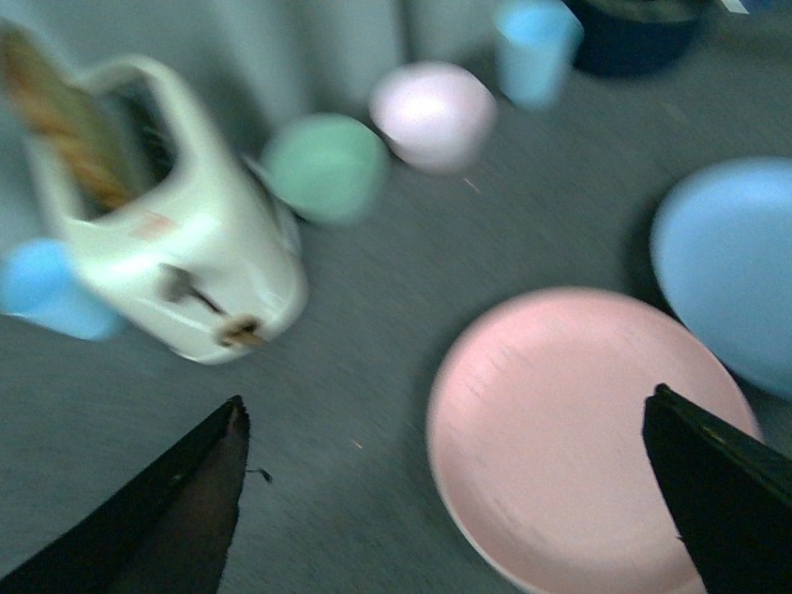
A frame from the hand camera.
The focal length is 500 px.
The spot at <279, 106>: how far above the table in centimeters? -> 5.2 centimeters
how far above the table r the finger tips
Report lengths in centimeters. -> 30.0 centimeters
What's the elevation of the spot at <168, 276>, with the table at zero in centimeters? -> 14.2 centimeters
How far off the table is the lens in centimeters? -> 40.0 centimeters
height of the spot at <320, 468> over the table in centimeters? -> 0.0 centimeters
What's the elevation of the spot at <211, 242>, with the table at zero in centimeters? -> 14.6 centimeters
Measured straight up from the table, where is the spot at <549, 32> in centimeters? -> 6.3 centimeters
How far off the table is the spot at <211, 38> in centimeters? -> 14.4 centimeters
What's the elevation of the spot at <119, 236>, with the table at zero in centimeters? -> 16.1 centimeters
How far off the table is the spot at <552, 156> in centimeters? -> 0.0 centimeters
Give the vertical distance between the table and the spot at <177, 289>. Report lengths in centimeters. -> 14.2 centimeters
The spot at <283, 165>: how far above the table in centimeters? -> 2.6 centimeters
